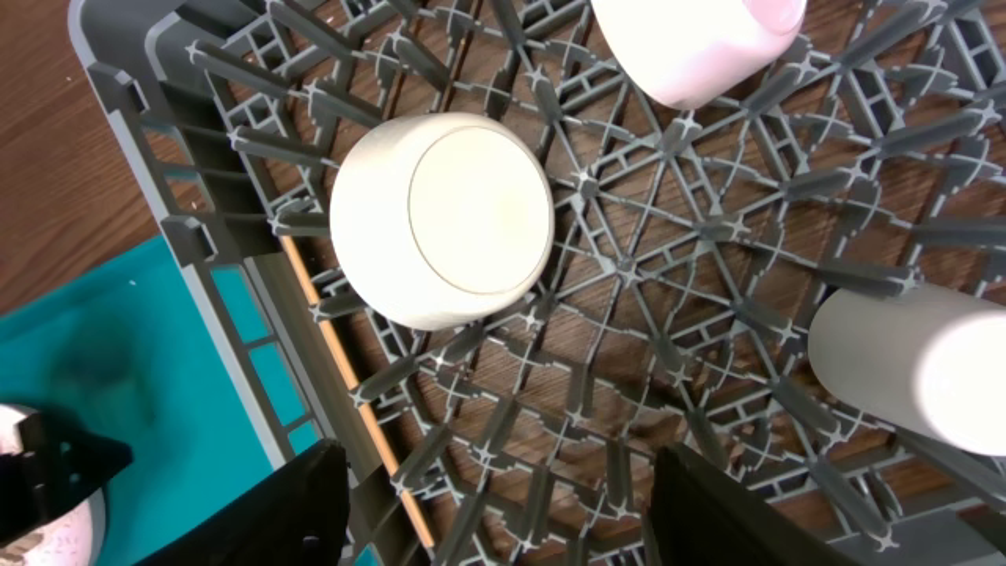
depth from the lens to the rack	13 inches
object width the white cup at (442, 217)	4 inches
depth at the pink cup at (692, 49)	8 inches
